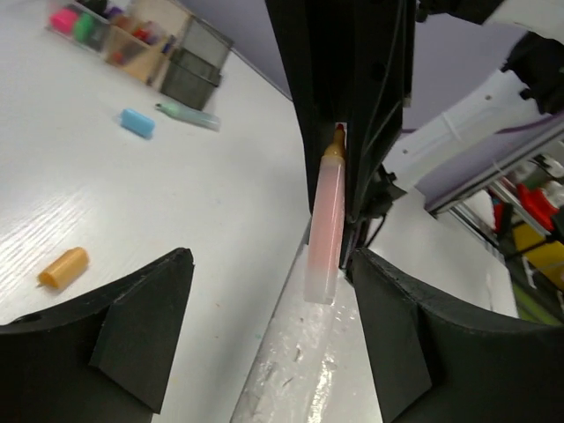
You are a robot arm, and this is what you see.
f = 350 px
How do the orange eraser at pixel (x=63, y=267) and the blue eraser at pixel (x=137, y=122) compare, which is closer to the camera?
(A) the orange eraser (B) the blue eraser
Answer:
A
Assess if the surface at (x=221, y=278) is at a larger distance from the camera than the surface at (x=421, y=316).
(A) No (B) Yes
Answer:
B
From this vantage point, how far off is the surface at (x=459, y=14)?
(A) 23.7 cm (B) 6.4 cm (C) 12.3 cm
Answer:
A
